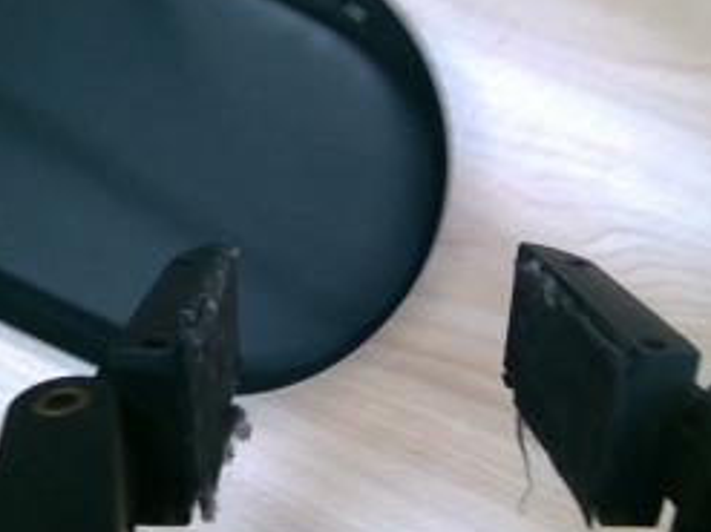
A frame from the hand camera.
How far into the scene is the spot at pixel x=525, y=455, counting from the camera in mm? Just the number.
228

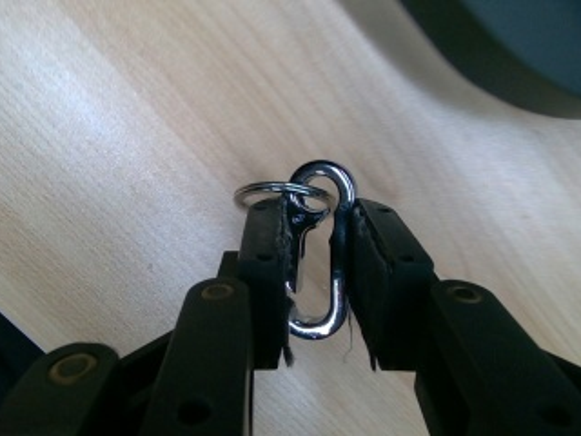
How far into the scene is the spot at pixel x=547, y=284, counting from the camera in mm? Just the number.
150

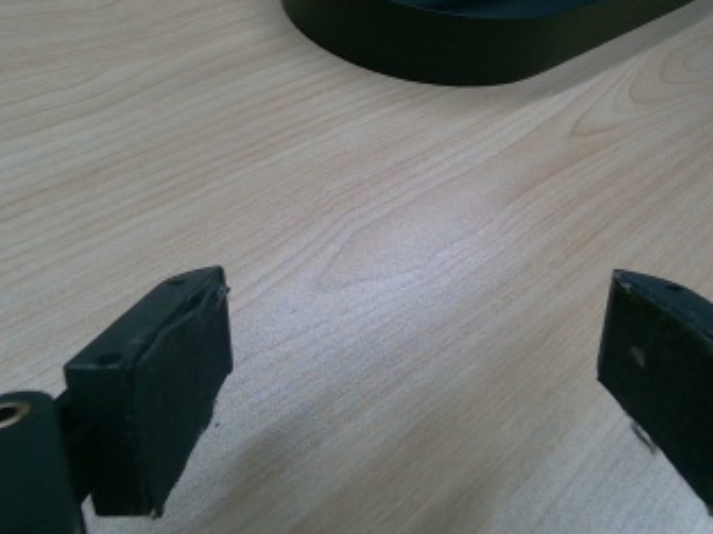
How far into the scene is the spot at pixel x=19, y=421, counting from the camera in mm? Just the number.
60

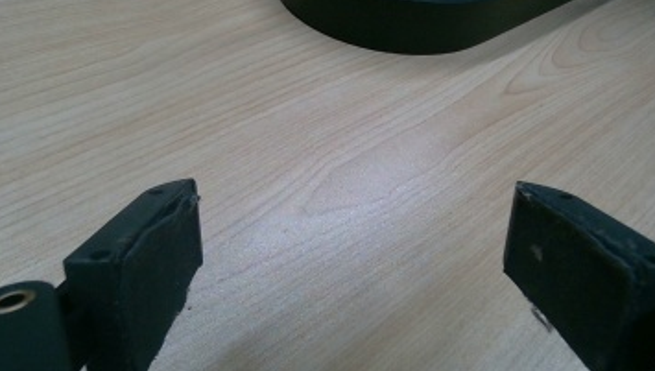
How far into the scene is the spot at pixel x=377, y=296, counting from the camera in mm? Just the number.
132

